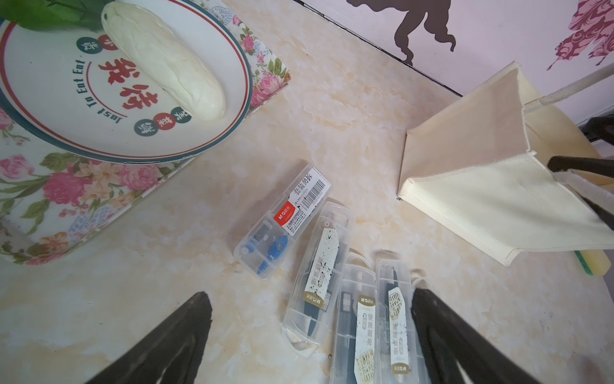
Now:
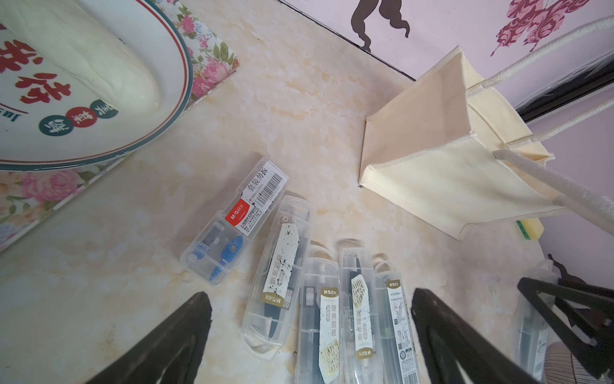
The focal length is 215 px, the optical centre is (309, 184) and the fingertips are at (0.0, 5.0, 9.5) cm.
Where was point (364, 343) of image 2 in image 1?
[399, 358]
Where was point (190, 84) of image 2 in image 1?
[250, 95]
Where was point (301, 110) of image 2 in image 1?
[343, 121]
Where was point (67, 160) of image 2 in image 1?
[152, 156]
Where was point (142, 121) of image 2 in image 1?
[210, 126]
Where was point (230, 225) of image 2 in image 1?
[277, 224]
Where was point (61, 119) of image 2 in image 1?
[150, 122]
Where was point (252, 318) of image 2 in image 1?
[293, 315]
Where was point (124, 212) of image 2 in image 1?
[191, 204]
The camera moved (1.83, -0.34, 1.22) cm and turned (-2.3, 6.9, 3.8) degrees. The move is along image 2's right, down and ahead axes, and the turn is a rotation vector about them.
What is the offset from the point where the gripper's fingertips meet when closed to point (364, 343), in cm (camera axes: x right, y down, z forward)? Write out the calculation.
Match in image 1: (399, 358)
Lens distortion: small
Without the rotation = (399, 358) rotated by (2.3, -6.9, -3.8) degrees = (378, 332)
Shift in x = 378 − 364 = 14 px
Pixels from centre = 378 − 309 = 69 px
Depth = (focal length × move right − pixels from centre × move ahead) ÷ shift = (215 × 1.83 − 69 × 1.22) ÷ 14 = (393.45 − 84.18) ÷ 14 = 309.27 ÷ 14 = 22.1 cm
Right of the camera ≈ 5.7 cm
Down from the camera ≈ 15.3 cm
Offset = (right, down, depth) − fingertips = (5.7, 15.3, 22.1) − (0.0, 5.0, 9.5) = (5.7, 10.3, 12.6) cm
Between the fingers? no
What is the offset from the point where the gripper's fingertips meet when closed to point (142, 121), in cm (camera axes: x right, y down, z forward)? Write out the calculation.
Match in image 1: (210, 126)
Lens distortion: small
Without the rotation = (210, 126) rotated by (2.3, -6.9, -3.8) degrees = (171, 120)
Shift in x = 171 − 142 = 29 px
Pixels from centre = 171 − 309 = -138 px
Depth = (focal length × move right − pixels from centre × move ahead) ÷ shift = (215 × 1.83 − (-138) × 1.22) ÷ 29 = (393.45 − (-168.36)) ÷ 29 = 561.81 ÷ 29 = 19.4 cm
Right of the camera ≈ -15.1 cm
Down from the camera ≈ -5.3 cm
Offset = (right, down, depth) − fingertips = (-15.1, -5.3, 19.4) − (0.0, 5.0, 9.5) = (-15.1, -10.3, 9.9) cm
Between the fingers? no
